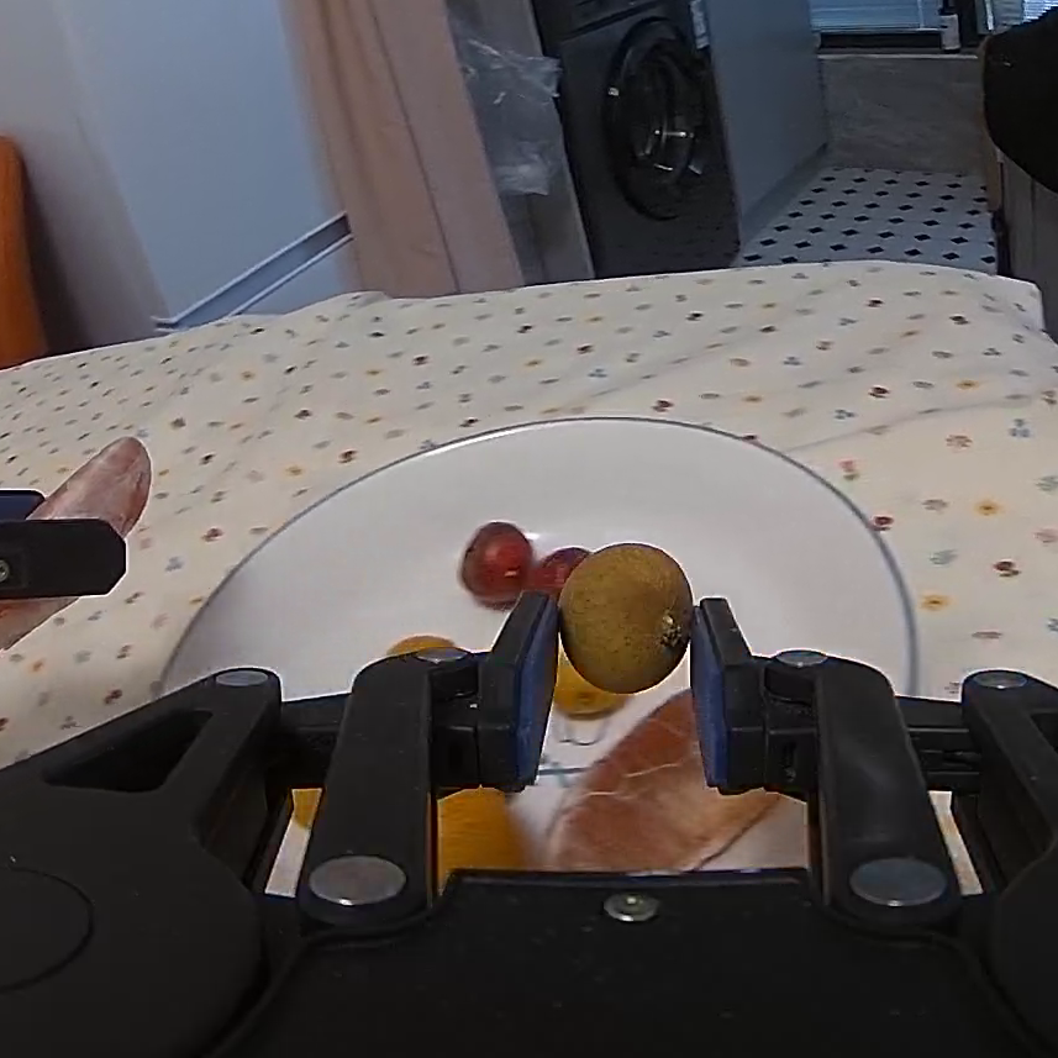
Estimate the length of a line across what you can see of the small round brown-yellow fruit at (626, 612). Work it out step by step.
Real span ≈ 2.4 cm
Edges: (626, 545), (626, 694)
Span in the image = 694 - 545 = 149 px
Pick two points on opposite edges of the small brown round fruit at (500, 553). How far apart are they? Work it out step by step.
Real span ≈ 2.7 cm
Edges: (482, 604), (511, 525)
Span in the image = √((511 - 482)² + (604 - 525)²) = 84 px
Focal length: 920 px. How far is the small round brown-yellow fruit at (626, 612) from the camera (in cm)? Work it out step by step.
Depth = focal length · real span / span in the image = 920 · 2.4 / 149 = 14.8 cm
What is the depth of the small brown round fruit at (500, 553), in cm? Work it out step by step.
Depth = focal length · real span / span in the image = 920 · 2.7 / 84 = 29.6 cm
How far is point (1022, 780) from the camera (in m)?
0.068
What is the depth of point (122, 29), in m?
0.915
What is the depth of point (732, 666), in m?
0.105
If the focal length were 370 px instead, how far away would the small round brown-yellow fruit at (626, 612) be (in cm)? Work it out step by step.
Depth = focal length · real span / span in the image = 370 · 2.4 / 149 = 6.0 cm
